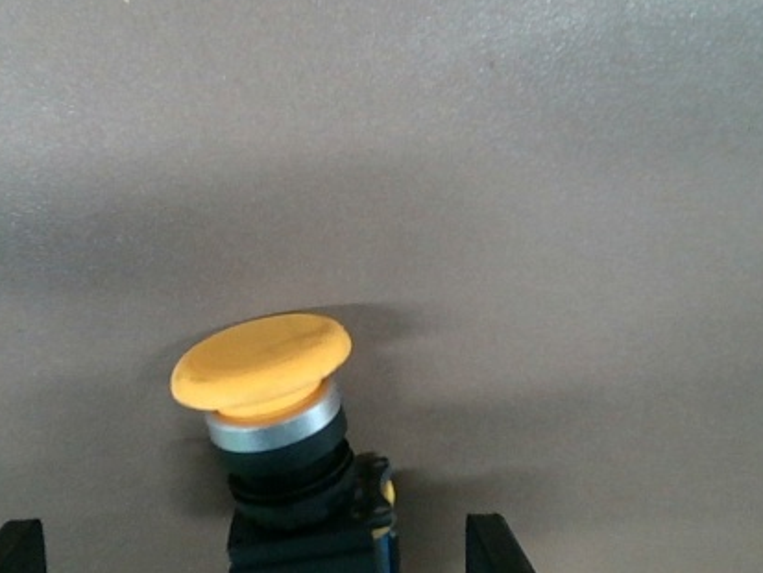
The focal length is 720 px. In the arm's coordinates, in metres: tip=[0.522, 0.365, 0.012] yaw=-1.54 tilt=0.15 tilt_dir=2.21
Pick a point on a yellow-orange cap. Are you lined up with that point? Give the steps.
Yellow-orange cap: at (255, 372)
Spot straight below the gripper: (256, 529)
Gap right in the image: about 0.002 m
Gap up in the image: about 0.042 m
Image right, in the arm's axes = (cos(yaw), sin(yaw)) = (cos(-1.54), sin(-1.54)) = (0.031, -1.000)
Image up, in the arm's axes = (-sin(yaw), cos(yaw)) = (1.000, 0.031)
Move = gap right * image right + gap up * image up = 0.002 * (0.031, -1.000) + 0.042 * (1.000, 0.031) = (0.042, -0.001) m
Goal = tip + move = (0.522, 0.365) + (0.042, -0.001) = (0.564, 0.364) m
Length of the move = sqrt(0.042^2 + (-0.001)^2) = 0.042 m
Lined up (within 0.02 m)? 0.042 >= 0.02, so no
